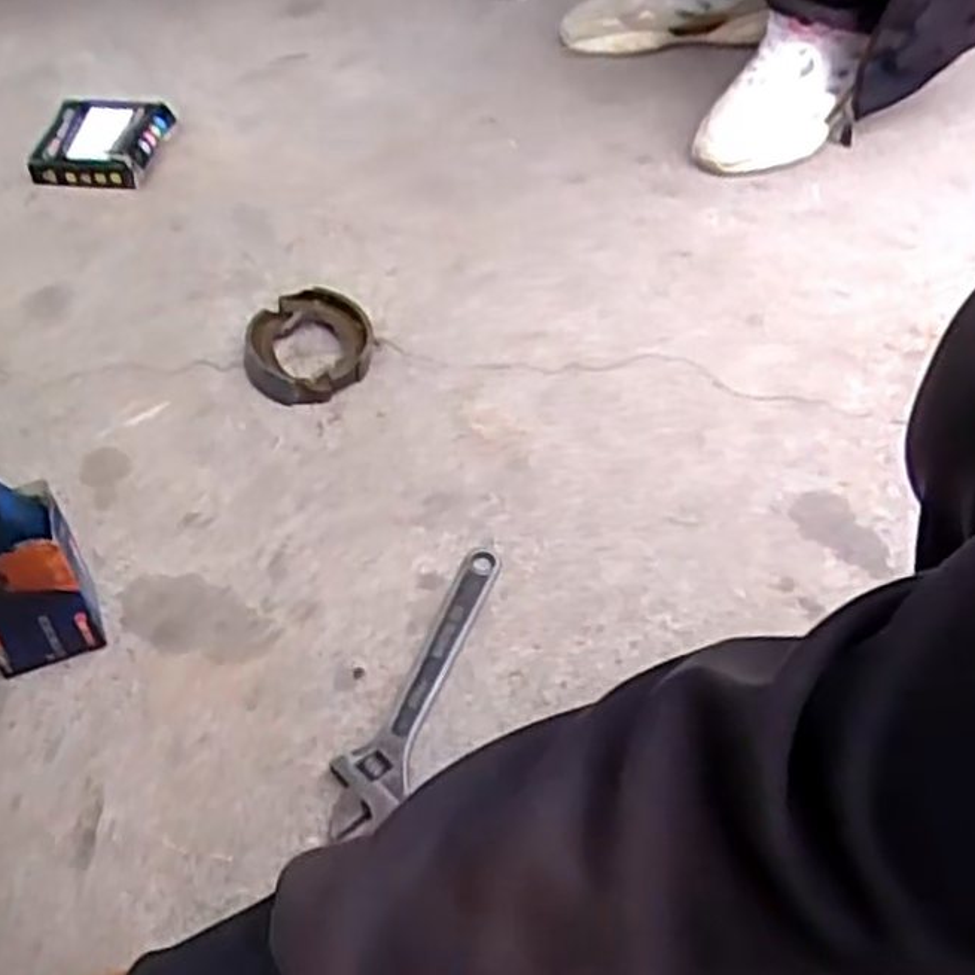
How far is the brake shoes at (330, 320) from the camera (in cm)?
91.5
